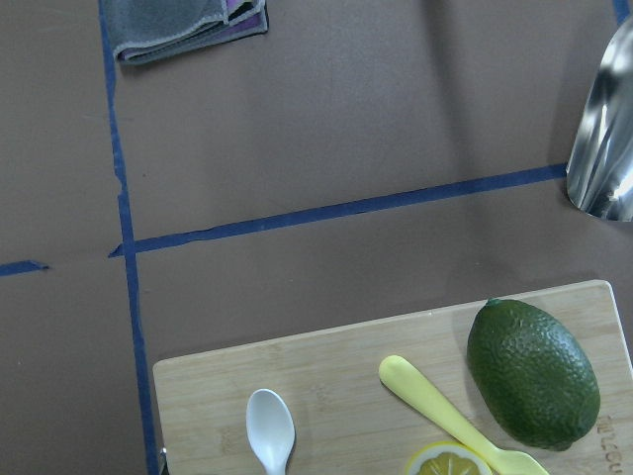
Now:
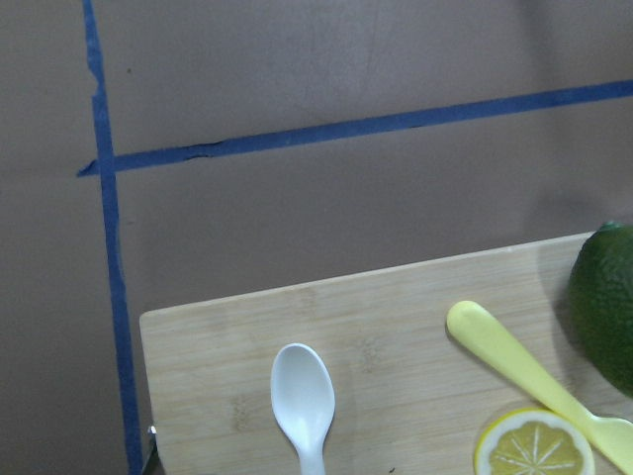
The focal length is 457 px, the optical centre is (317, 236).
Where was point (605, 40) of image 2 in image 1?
[516, 136]
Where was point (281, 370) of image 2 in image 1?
[253, 408]
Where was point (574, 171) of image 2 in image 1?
[489, 247]
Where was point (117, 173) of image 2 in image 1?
[137, 254]
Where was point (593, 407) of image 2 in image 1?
[498, 441]
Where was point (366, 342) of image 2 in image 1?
[319, 387]
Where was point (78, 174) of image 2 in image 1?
[109, 255]
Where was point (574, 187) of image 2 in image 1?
[489, 260]
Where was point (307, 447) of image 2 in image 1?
[273, 468]
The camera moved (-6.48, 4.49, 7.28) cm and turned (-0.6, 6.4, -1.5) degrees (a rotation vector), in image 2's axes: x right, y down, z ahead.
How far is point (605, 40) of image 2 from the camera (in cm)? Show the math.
In image 1: (516, 136)
Lens distortion: small
Without the rotation = (516, 136) rotated by (0.6, -6.4, 1.5) degrees = (461, 140)
Parallax in x = 461 - 605 = -144 px
Pixels from centre = 461 - 317 = 144 px
Depth = (focal length * move right - pixels from centre * move ahead) / parallax = (457 * (-6.48) - 144 * 7.28) / (-144) = (-2961.36 - 1048.32) / (-144) = -4009.68 / (-144) = 27.8 cm
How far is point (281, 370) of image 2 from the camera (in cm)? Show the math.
In image 1: (253, 408)
Lens distortion: small
Without the rotation = (253, 408) rotated by (0.6, -6.4, 1.5) degrees = (196, 404)
Parallax in x = 196 - 281 = -85 px
Pixels from centre = 196 - 317 = -121 px
Depth = (focal length * move right - pixels from centre * move ahead) / parallax = (457 * (-6.48) - (-121) * 7.28) / (-85) = (-2961.36 - (-880.88)) / (-85) = -2080.48 / (-85) = 24.5 cm
